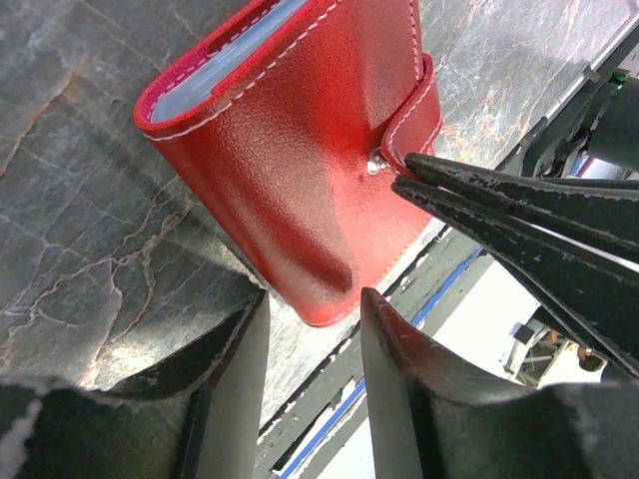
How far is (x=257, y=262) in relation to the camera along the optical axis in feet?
0.390

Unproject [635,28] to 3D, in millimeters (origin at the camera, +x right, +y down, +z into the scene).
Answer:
(249, -167, 339)

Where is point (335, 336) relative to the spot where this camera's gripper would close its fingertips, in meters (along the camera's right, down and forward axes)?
(0.010, 0.029, 0.065)

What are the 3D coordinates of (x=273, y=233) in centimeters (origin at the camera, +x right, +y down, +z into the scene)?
(-1.2, -0.2, 10.9)

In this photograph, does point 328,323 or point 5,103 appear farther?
point 328,323

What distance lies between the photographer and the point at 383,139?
0.387 feet

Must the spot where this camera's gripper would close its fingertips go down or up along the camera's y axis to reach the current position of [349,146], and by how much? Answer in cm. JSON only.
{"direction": "up", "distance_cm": 4.3}

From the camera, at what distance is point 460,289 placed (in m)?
0.325

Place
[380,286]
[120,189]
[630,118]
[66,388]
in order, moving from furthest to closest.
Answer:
[630,118], [380,286], [120,189], [66,388]

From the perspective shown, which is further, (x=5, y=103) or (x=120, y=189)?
(x=120, y=189)

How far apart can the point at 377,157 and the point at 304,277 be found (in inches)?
1.63

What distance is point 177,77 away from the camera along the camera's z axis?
0.278ft

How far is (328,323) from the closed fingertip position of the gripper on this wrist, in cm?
1.5

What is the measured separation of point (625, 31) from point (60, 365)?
41.4 centimetres

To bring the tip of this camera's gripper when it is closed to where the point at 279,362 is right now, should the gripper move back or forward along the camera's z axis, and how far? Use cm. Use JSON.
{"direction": "forward", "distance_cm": 3.6}

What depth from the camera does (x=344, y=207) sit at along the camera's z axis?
0.124 metres

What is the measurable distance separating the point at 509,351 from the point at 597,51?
558 mm

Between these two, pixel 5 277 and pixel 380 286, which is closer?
pixel 5 277

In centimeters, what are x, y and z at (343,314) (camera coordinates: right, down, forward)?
(0.9, 2.8, 15.8)

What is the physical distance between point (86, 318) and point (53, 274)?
16 millimetres

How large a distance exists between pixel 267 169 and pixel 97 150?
3.4 cm

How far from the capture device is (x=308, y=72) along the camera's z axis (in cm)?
8.9

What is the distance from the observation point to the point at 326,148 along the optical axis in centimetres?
10.6

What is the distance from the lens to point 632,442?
31 millimetres

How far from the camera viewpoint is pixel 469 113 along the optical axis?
20.0cm

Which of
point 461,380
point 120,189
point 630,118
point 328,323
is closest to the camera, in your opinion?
point 461,380

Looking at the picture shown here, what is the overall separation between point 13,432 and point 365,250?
0.121 metres
